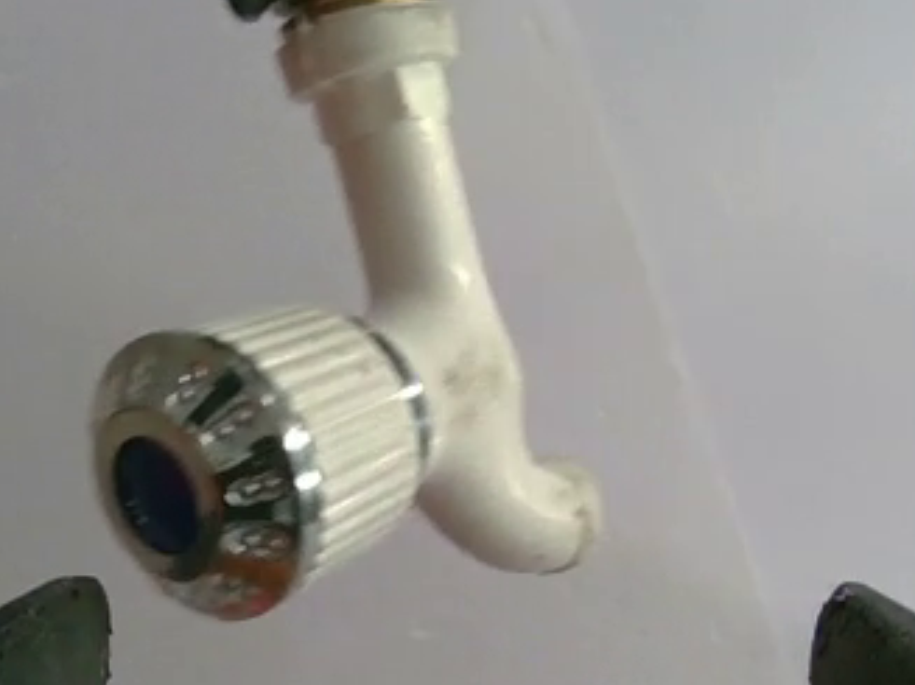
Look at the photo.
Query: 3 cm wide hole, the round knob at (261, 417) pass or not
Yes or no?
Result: No.
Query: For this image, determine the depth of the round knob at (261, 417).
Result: The depth is 14.9 cm.
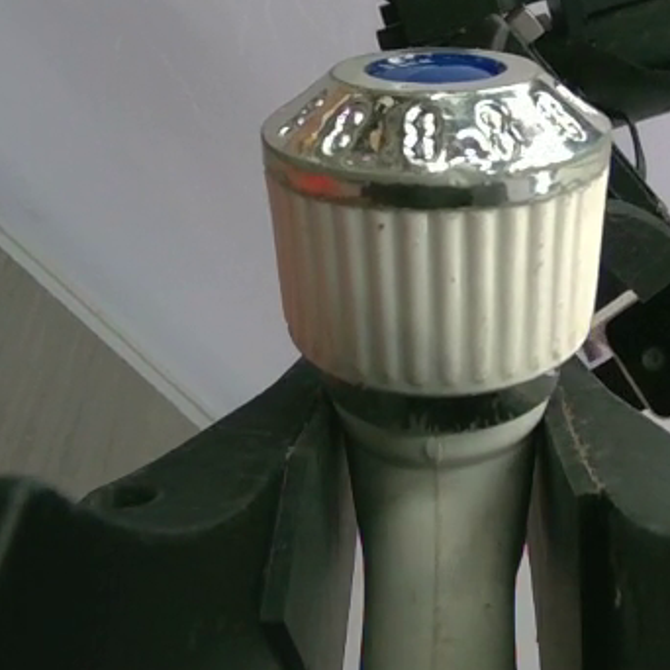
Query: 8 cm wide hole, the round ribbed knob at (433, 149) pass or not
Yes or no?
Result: Yes.
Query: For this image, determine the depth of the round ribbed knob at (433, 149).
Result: The depth is 8.6 cm.
